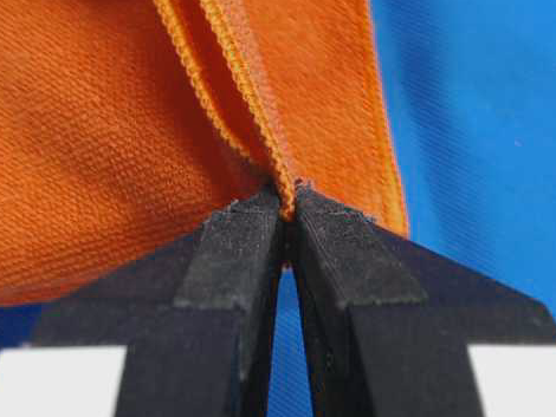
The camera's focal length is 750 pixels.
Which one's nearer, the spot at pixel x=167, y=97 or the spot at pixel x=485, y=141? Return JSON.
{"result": "spot at pixel x=167, y=97"}
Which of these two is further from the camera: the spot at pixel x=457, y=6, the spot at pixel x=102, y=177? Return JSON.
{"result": "spot at pixel x=457, y=6"}
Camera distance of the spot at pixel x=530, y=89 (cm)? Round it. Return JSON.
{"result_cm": 23}
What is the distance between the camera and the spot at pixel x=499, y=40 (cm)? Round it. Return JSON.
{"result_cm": 23}
